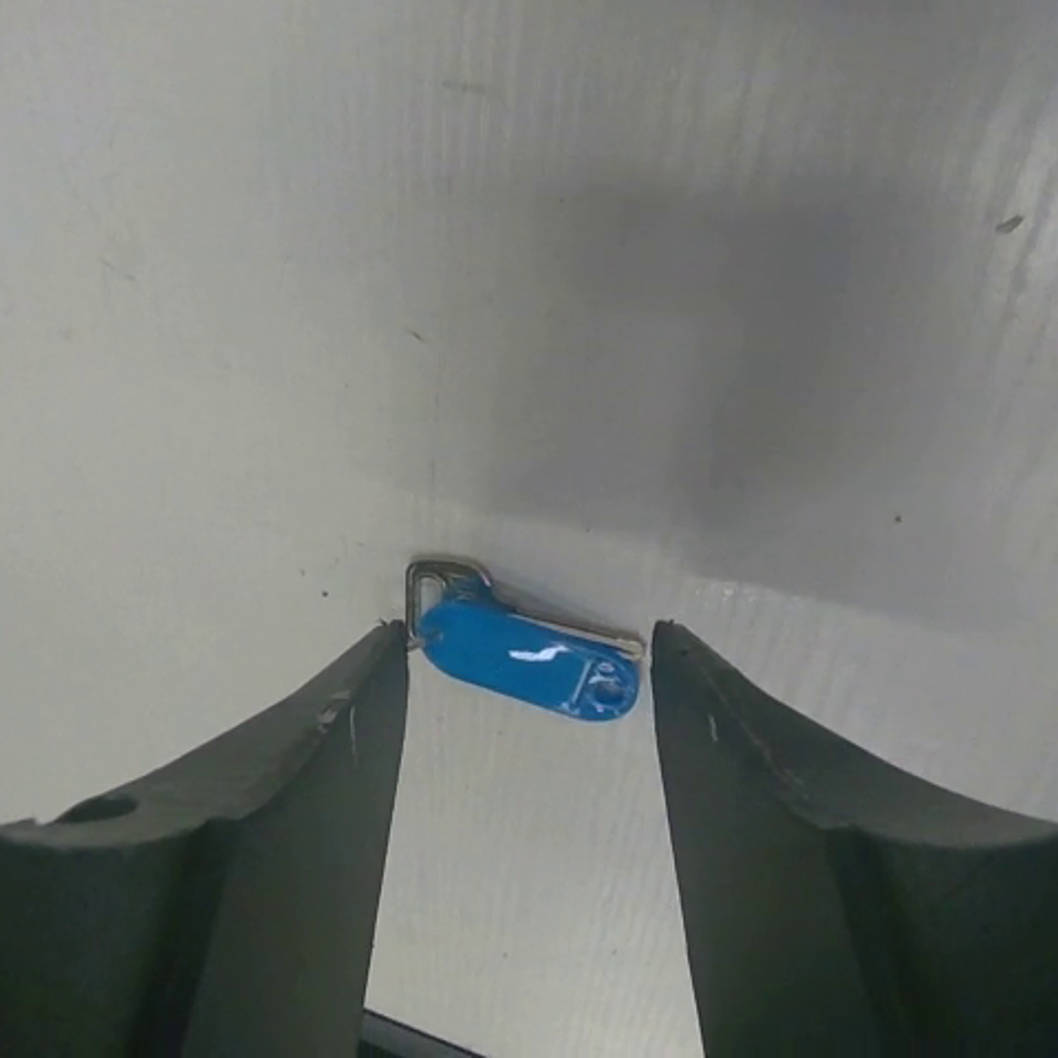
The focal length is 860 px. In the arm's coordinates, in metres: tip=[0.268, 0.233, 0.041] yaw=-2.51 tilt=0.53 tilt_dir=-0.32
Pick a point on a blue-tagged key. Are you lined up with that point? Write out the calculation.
Blue-tagged key: at (560, 666)
Going straight down, the gripper lands at: (577, 565)
Gap right in the image ≈ -0.001 m
Gap up in the image ≈ -0.019 m
Image right, in the arm's axes = (cos(yaw), sin(yaw)) = (cos(-2.51), sin(-2.51)) = (-0.807, -0.590)
Image up, in the arm's axes = (-sin(yaw), cos(yaw)) = (0.590, -0.807)
Move = gap right · image right + gap up · image up = -0.001 · (-0.807, -0.590) + (-0.019) · (0.590, -0.807) = (-0.010, 0.016) m
Target = tip + move = (0.268, 0.233) + (-0.010, 0.016) = (0.258, 0.249) m
Distance to move = √((-0.010)² + 0.016²) = 0.019 m
Lined up (within 0.02 m)? 0.019 < 0.02, so yes
